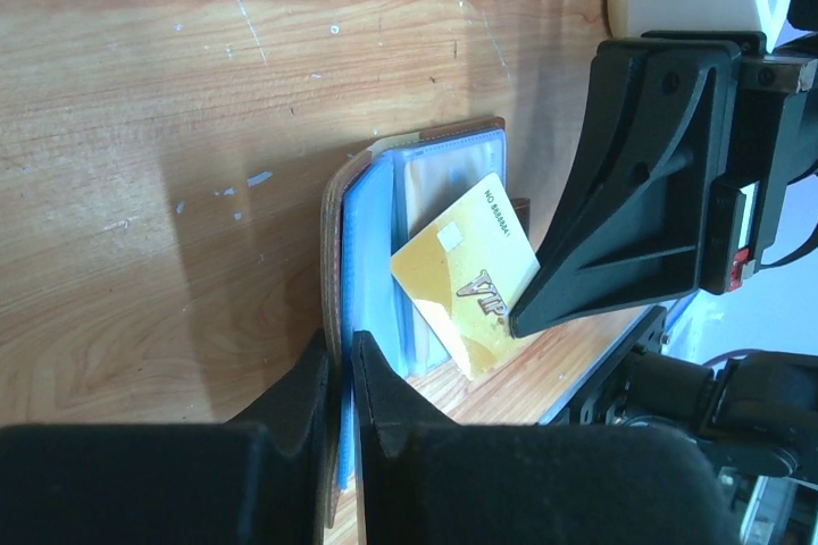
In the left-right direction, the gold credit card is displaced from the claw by 5 cm to the right.
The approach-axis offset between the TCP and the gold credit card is 5 cm.
